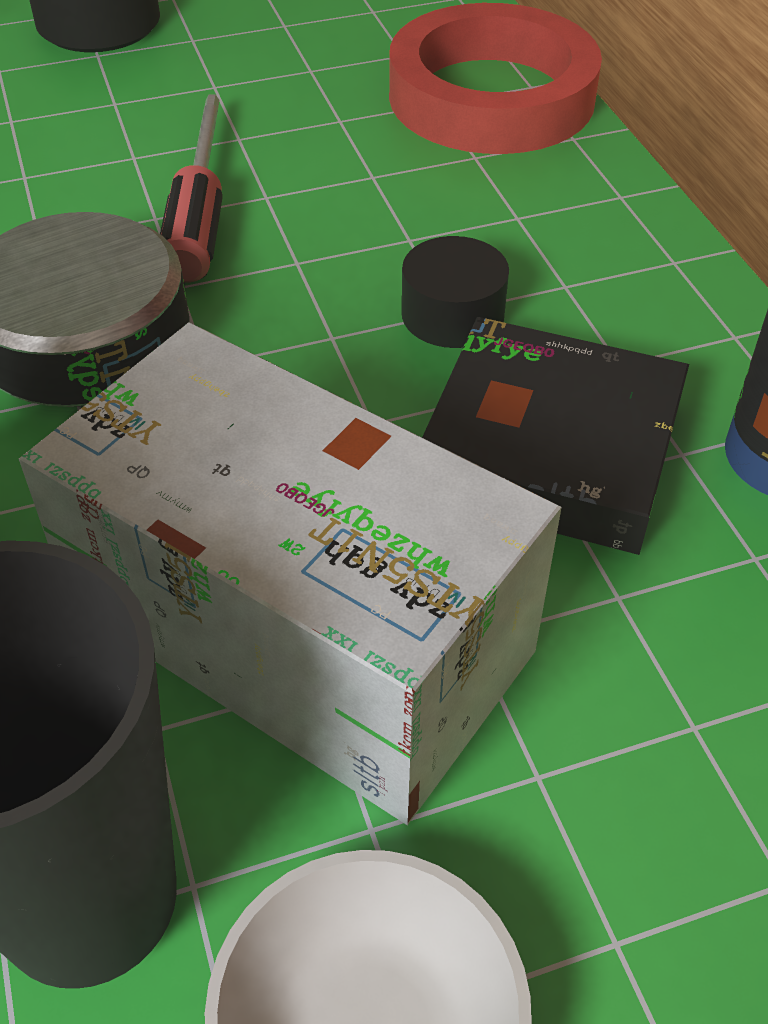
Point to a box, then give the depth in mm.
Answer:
(304,558), 303 mm

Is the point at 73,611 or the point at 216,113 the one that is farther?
the point at 216,113

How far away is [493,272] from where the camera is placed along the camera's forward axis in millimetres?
460

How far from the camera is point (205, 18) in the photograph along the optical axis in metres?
0.646

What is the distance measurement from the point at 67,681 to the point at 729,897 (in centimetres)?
18.8

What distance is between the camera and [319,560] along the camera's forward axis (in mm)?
302

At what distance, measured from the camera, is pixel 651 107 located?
3.211 feet

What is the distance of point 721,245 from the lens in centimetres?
51.1

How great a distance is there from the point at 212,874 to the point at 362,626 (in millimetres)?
90

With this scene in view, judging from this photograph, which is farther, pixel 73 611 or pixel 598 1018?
pixel 598 1018

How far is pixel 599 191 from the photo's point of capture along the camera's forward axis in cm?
53.8

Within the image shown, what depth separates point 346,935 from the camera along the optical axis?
0.305 meters

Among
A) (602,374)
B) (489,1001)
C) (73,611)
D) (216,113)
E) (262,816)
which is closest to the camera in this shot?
(73,611)

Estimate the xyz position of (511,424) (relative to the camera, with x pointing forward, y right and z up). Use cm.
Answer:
(40.7, 4.5, 3.1)

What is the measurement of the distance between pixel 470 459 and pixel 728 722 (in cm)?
12.0

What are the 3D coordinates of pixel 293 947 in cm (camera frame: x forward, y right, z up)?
(30.0, -2.4, -11.3)

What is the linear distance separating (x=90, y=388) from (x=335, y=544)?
169mm

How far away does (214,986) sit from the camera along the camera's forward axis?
11.03 inches

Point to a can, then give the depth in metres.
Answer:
(83, 304), 0.429 metres
